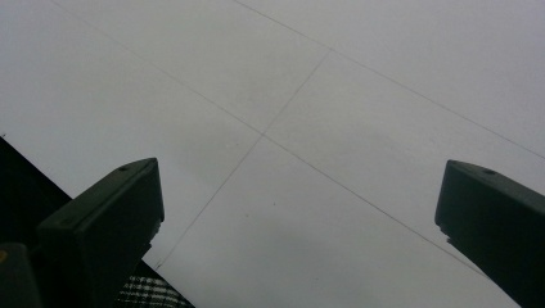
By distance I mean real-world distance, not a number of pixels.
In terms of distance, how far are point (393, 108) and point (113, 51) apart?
0.744 ft

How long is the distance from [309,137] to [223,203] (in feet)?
0.24

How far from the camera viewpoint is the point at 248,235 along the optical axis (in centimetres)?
17.3

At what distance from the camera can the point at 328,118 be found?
0.661ft

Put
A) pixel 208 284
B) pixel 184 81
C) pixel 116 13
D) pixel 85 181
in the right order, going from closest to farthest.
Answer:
pixel 208 284
pixel 85 181
pixel 184 81
pixel 116 13

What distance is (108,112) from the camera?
0.680ft

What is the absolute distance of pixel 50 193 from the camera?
188 millimetres

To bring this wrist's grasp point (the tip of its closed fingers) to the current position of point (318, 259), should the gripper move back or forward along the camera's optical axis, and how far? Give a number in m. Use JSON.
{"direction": "forward", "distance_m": 0.055}

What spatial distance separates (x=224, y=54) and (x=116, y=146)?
4.25 inches

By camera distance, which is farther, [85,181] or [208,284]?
[85,181]

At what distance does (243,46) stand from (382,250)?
0.596 ft

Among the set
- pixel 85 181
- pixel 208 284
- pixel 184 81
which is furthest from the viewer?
pixel 184 81

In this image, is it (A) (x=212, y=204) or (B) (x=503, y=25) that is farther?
(B) (x=503, y=25)

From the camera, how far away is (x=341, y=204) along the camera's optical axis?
178 mm

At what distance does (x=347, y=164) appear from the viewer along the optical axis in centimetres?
18.8

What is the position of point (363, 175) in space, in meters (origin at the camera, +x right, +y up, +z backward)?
(0.061, -0.014, -0.185)

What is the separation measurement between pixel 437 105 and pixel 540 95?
0.08 m

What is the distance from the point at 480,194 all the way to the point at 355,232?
0.10 m

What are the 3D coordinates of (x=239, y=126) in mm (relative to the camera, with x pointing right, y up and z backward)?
(-23, 20, -201)

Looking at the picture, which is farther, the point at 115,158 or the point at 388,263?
the point at 115,158

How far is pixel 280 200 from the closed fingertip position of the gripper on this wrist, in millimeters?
71

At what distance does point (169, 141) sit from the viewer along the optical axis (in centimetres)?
19.7

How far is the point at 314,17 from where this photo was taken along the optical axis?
9.34 inches

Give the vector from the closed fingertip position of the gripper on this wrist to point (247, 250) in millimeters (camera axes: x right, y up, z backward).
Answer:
(-24, -50, -57)

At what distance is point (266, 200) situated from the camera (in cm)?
18.0

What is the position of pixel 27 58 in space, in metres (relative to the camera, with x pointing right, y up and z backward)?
(-0.200, 0.079, -0.228)

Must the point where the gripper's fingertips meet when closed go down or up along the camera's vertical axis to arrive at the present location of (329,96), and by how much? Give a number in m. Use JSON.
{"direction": "up", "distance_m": 0.051}
